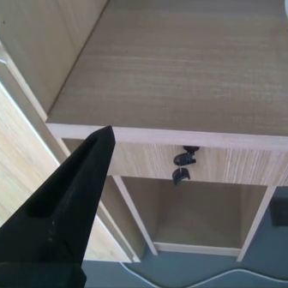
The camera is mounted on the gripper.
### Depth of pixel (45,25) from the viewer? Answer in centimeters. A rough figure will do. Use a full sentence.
From where the picture was taken, pixel (45,25) is about 32 cm away.

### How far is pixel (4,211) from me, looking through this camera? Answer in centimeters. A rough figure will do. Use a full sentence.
The distance from the camera to pixel (4,211) is 57 cm.

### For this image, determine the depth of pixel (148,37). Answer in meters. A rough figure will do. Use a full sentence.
Along the camera's viewing axis, pixel (148,37) is 0.42 m out.

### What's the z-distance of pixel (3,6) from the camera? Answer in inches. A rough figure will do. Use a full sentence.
Pixel (3,6) has a depth from the camera of 10 in.

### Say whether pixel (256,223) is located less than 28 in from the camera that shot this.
Yes

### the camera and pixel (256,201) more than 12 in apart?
Yes

